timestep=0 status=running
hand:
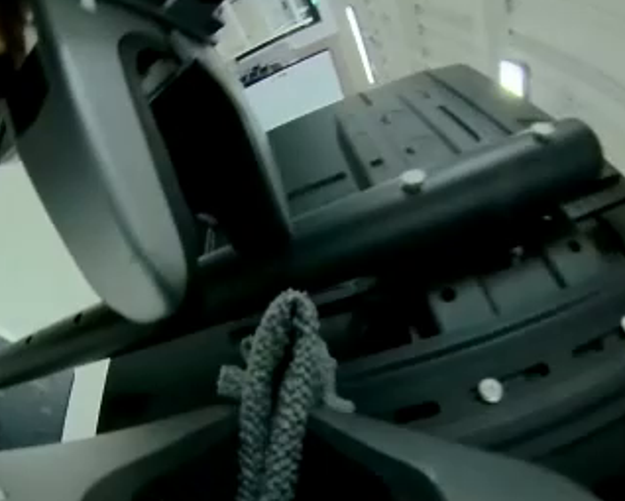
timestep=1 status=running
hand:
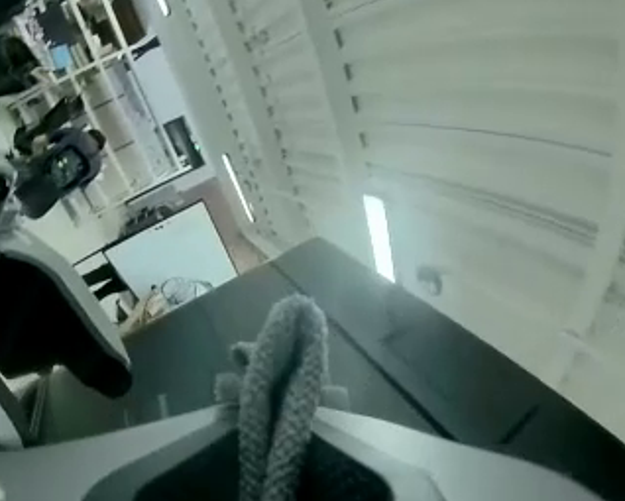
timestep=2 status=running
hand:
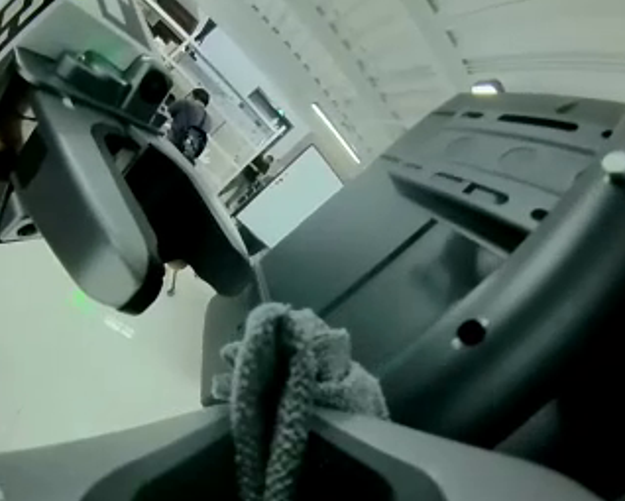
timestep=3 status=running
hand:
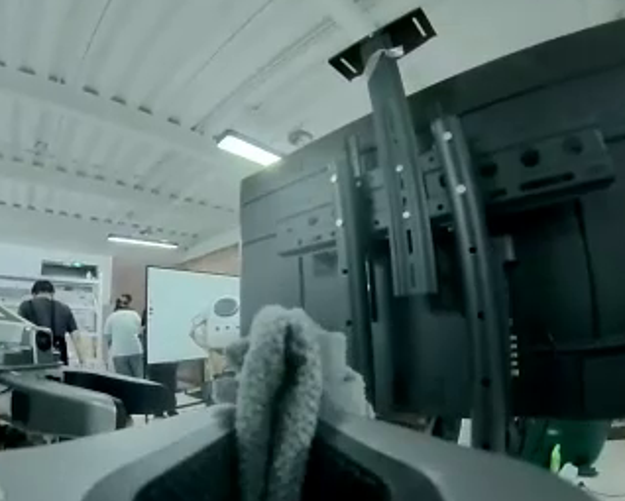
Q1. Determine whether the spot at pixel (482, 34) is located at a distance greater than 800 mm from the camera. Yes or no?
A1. Yes

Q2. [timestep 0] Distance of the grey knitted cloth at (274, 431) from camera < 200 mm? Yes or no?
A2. Yes

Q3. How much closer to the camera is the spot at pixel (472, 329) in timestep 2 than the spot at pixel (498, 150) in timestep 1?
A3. 1227 mm

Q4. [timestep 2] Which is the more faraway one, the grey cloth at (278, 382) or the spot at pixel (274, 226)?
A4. The spot at pixel (274, 226)

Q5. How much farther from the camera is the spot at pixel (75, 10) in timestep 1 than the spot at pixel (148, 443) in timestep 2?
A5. 2561 mm

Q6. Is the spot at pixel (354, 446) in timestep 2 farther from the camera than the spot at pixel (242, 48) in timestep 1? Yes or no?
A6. No

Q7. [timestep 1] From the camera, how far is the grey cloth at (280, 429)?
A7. Roughly 78 mm

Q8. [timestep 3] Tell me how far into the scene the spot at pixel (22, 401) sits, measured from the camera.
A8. Roughly 111 mm

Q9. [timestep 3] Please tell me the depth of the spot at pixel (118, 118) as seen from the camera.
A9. Roughly 1988 mm

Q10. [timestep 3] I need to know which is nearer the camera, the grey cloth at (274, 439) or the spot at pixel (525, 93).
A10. The grey cloth at (274, 439)

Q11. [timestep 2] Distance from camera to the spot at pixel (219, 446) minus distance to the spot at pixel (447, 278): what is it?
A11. Roughly -214 mm

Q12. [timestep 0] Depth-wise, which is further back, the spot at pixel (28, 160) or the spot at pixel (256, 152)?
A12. The spot at pixel (256, 152)

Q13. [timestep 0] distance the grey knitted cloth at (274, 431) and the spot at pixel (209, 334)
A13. Roughly 230 mm

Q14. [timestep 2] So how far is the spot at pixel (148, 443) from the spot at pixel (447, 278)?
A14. Roughly 289 mm

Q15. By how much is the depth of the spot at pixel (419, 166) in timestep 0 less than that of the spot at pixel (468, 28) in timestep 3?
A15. 1356 mm

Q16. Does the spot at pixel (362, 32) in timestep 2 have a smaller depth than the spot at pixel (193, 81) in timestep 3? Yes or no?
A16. No

